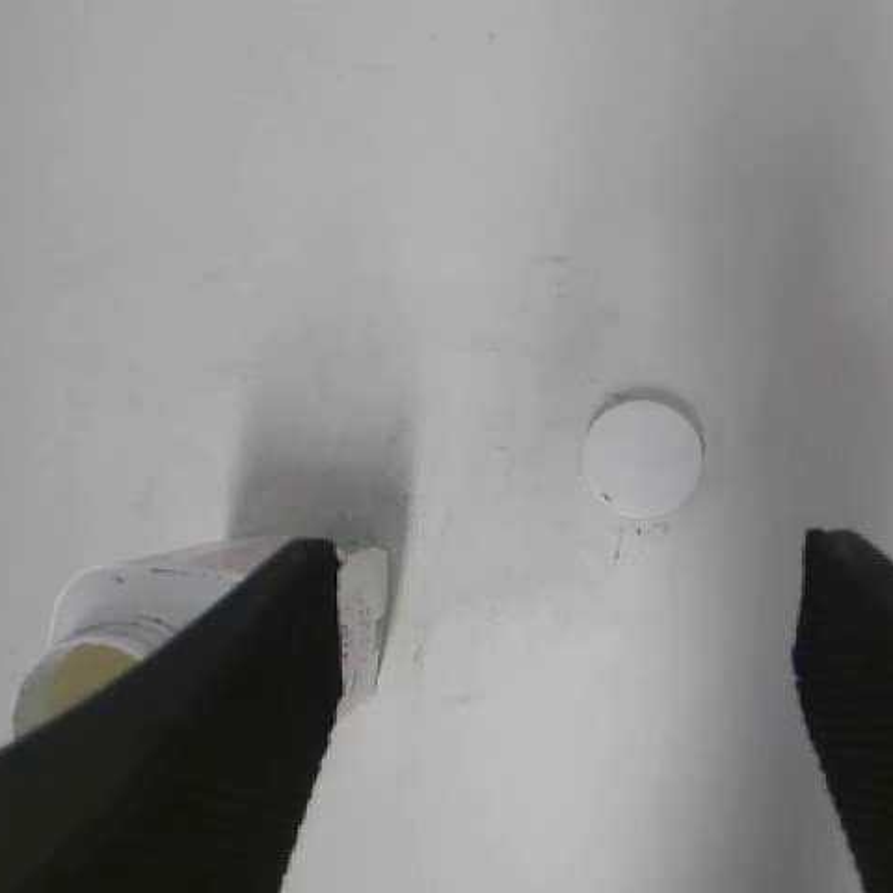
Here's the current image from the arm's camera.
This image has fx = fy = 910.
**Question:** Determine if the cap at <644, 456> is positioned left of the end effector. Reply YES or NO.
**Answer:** NO

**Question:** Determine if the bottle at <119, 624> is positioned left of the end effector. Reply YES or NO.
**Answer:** YES

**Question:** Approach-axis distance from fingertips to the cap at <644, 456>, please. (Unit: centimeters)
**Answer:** 16.4 cm along the approach axis.

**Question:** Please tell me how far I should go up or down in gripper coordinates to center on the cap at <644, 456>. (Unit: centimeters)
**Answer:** You'd move 6.3 cm down.

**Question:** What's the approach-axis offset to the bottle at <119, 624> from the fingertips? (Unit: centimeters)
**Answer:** Approximately 6.9 cm.

